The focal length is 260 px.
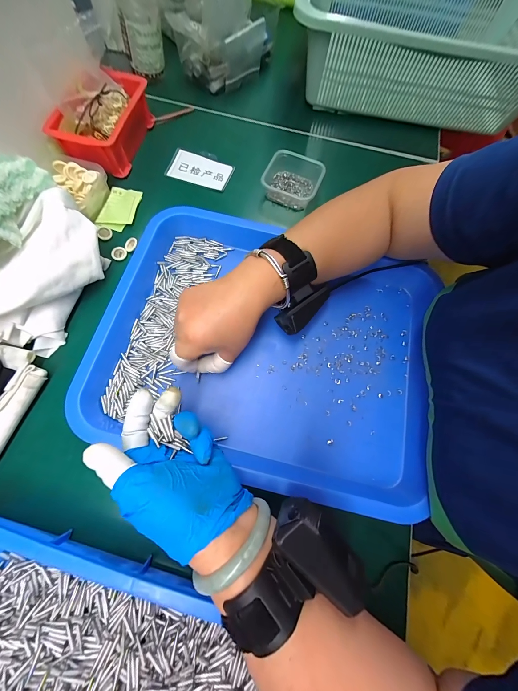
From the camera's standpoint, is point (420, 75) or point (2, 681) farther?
point (420, 75)

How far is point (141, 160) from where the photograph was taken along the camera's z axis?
1.337 feet

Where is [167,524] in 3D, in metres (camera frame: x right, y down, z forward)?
(-0.057, 0.112, 0.161)

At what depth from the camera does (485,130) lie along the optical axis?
0.454 meters

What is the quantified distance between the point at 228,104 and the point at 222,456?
570mm

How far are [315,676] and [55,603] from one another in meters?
0.216

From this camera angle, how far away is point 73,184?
1.140 feet

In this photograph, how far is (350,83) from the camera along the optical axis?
0.418m

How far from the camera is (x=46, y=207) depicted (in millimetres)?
274

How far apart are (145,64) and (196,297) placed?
492 mm

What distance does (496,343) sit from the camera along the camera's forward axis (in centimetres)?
20.5

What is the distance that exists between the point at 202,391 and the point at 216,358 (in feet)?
0.162

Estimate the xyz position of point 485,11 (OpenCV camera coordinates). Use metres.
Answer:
(0.445, -0.656, 0.503)

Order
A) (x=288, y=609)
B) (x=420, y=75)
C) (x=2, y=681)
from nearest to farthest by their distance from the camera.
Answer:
(x=288, y=609) → (x=2, y=681) → (x=420, y=75)

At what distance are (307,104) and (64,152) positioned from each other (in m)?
0.417

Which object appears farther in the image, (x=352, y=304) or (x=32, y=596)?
(x=352, y=304)

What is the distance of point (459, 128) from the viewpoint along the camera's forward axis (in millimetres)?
457

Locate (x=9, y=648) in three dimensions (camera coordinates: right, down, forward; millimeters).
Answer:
(-196, 237, 200)

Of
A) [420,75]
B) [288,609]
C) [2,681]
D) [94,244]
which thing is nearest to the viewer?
[288,609]

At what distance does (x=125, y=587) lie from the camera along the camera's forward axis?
0.200 metres

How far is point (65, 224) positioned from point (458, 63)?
576 millimetres

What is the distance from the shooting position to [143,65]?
44.1 centimetres

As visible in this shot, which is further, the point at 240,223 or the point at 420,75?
the point at 420,75
